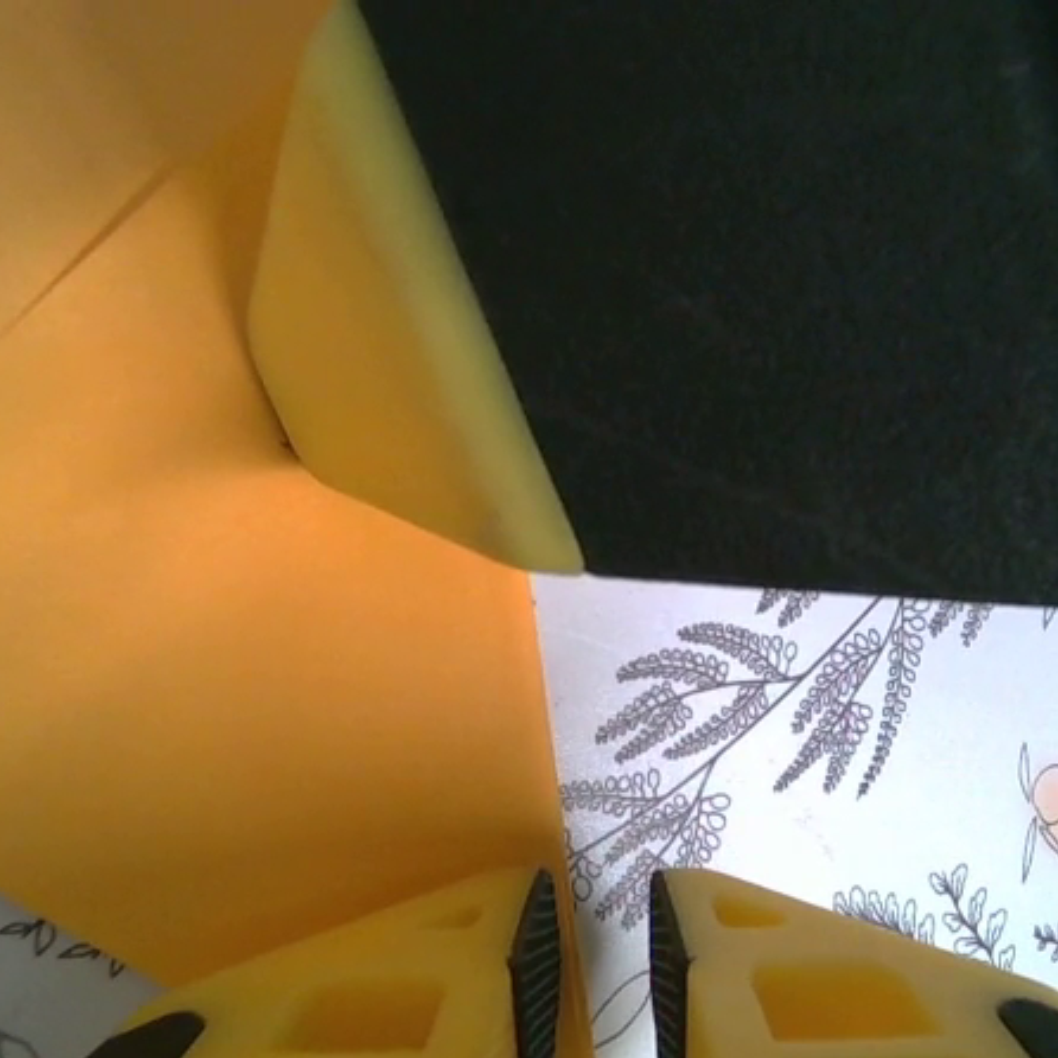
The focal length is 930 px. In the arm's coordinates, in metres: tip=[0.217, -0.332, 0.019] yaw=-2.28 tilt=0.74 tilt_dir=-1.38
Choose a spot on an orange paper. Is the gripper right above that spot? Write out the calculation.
Orange paper: at (190, 700)
Where the gripper would land: (574, 897)
Gap right in the image ≈ -0.038 m
Gap up in the image ≈ 0.021 m
Image right, in the arm's axes = (cos(yaw), sin(yaw)) = (cos(-2.28), sin(-2.28)) = (-0.651, -0.759)
Image up, in the arm's axes = (-sin(yaw), cos(yaw)) = (0.759, -0.651)
Move = gap right × image right + gap up × image up = -0.038 × (-0.651, -0.759) + 0.021 × (0.759, -0.651) = (0.041, 0.015) m
Target = tip + move = (0.217, -0.332) + (0.041, 0.015) = (0.258, -0.317) m
Distance to move = √(0.041² + 0.015²) = 0.044 m
Lined up (within 0.02 m)? 0.044 ≥ 0.02, so no
